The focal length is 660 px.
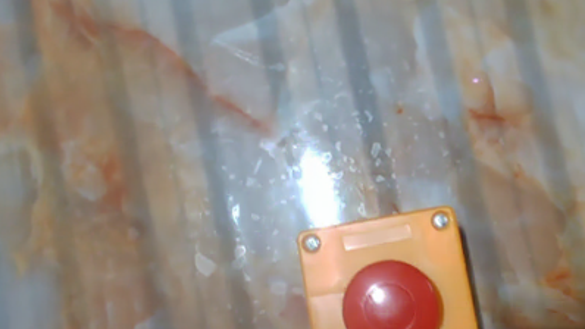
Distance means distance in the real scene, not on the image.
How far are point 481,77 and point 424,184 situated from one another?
6.6 cm

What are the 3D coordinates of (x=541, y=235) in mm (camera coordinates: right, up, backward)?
(131, -37, -340)

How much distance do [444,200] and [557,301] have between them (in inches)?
3.09

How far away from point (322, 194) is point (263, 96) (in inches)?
2.54

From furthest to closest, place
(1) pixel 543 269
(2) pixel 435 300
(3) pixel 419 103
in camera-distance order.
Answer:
(3) pixel 419 103, (1) pixel 543 269, (2) pixel 435 300

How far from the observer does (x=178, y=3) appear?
0.391m

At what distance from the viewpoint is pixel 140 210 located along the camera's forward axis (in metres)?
0.377

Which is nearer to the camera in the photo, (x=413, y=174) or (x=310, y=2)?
(x=413, y=174)

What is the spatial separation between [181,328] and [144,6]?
183 mm

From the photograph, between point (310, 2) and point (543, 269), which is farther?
point (310, 2)

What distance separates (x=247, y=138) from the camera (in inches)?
14.69

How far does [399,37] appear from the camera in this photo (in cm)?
36.8

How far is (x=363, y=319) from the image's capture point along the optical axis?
0.876 feet

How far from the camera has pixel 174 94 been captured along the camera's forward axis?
0.383m

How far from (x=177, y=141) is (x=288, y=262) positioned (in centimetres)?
9.3

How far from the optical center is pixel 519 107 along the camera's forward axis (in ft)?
1.153

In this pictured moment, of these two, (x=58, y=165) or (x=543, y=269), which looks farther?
(x=58, y=165)

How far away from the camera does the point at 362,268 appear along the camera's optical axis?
289 millimetres

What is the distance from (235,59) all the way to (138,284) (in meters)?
0.136

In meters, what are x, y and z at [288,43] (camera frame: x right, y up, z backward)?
(-0.002, 0.068, -0.377)

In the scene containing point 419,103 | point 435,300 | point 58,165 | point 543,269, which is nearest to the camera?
point 435,300

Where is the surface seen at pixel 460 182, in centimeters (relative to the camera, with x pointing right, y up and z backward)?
(9.0, -1.0, -35.1)

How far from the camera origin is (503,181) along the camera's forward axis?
0.347 metres
